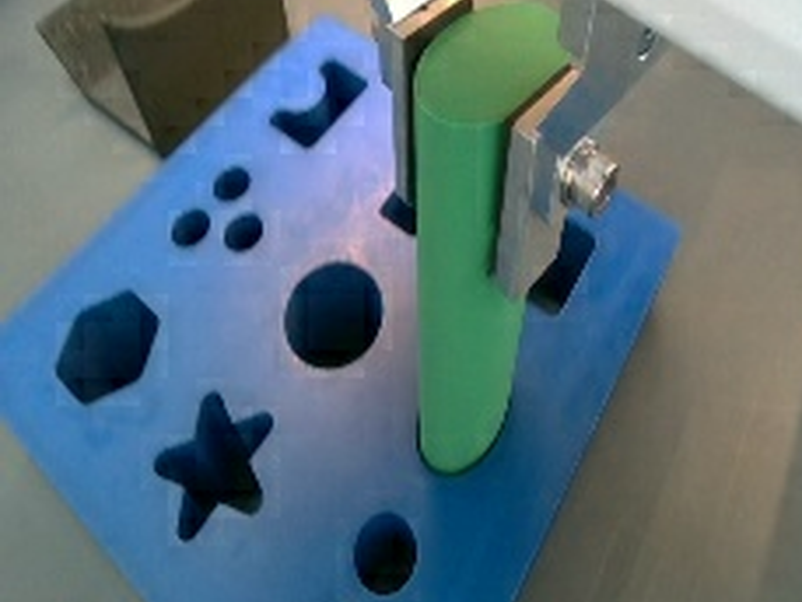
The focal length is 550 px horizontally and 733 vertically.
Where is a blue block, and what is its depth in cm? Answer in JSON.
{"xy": [274, 589], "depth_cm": 19.1}
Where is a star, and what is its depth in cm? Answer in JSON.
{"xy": [211, 470], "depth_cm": 23.2}
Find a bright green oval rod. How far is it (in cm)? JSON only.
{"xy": [488, 64], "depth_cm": 12.4}
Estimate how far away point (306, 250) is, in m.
0.255
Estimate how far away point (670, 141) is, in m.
0.355
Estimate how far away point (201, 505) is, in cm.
22.7
